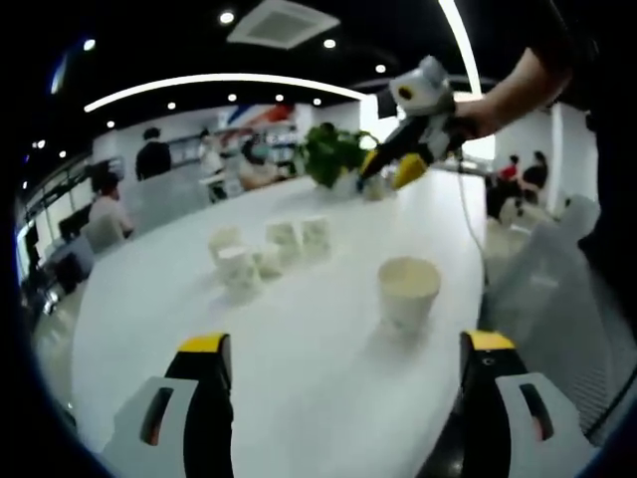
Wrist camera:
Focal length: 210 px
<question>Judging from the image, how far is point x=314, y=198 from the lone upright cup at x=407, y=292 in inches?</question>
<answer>roughly 29.8 in</answer>
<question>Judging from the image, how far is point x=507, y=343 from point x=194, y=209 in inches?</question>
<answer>roughly 48.4 in</answer>
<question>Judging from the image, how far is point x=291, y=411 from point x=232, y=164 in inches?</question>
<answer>roughly 125.3 in</answer>
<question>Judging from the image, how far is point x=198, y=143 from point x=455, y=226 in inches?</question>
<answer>roughly 200.3 in</answer>
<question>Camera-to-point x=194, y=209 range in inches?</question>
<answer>roughly 36.3 in</answer>
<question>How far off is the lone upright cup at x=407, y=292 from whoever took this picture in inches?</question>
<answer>roughly 8.0 in</answer>
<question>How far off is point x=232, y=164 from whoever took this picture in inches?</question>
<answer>roughly 103.4 in</answer>
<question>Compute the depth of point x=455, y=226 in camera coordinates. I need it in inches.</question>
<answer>roughly 21.7 in</answer>
